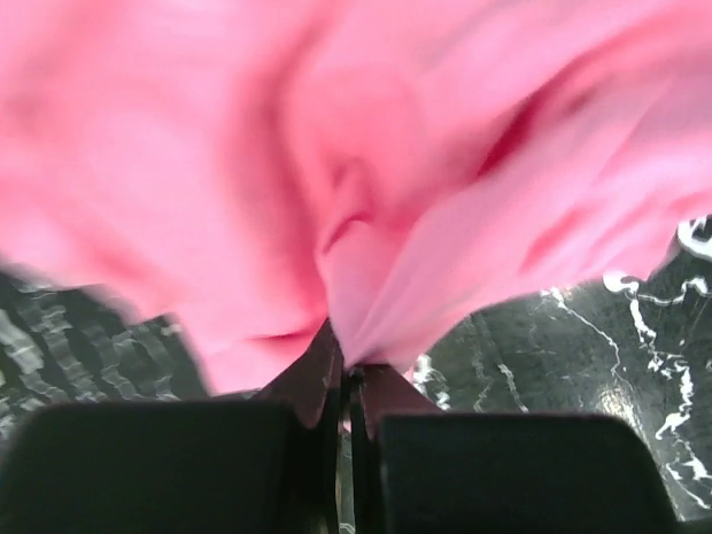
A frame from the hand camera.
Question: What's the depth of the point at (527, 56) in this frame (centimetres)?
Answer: The point at (527, 56) sits about 16.3 cm away.

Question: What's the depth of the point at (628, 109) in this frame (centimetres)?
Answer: The point at (628, 109) sits about 16.5 cm away.

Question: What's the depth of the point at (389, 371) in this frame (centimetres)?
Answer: The point at (389, 371) sits about 9.9 cm away.

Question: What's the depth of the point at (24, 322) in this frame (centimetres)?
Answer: The point at (24, 322) sits about 30.3 cm away.

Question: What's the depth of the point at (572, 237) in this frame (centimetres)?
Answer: The point at (572, 237) sits about 18.6 cm away.

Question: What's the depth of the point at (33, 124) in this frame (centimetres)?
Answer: The point at (33, 124) sits about 20.1 cm away.

